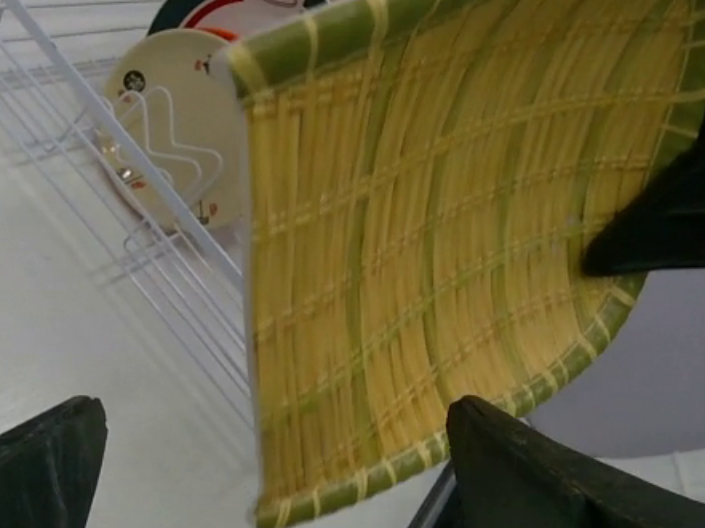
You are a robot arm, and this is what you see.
Question: The tan plate at (170,60), left or right of the fingertips, and how much?
(A) 3.6 inches left
(B) 3.6 inches right
Answer: A

Question: distance left right from fingers to the dish rack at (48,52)?
(A) 5.7 inches left
(B) 5.7 inches right
Answer: A

Question: Camera distance of the dish rack?
(A) 25.6 inches
(B) 14.8 inches
Answer: B

